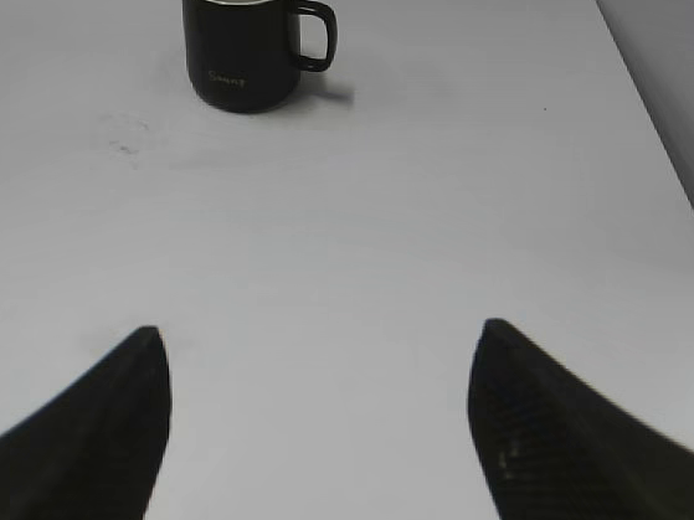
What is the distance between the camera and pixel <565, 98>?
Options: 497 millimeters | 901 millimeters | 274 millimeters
497 millimeters
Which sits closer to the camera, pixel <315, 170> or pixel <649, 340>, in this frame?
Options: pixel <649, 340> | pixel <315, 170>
pixel <649, 340>
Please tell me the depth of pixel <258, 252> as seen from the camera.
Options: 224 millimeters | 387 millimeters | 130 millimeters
387 millimeters
